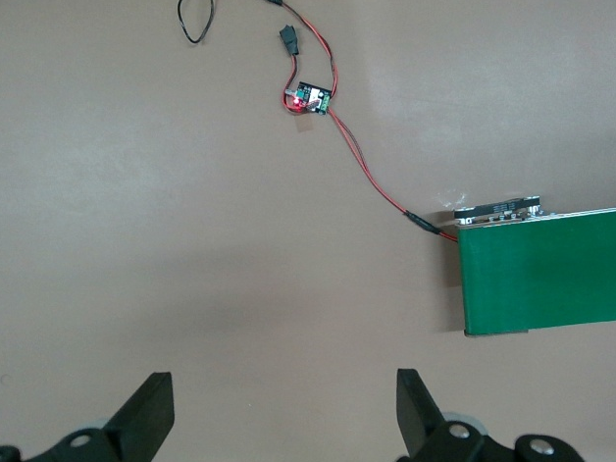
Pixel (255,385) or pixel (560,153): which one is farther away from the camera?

pixel (255,385)

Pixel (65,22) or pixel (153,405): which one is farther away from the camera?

pixel (65,22)

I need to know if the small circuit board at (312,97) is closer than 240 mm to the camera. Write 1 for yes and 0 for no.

0

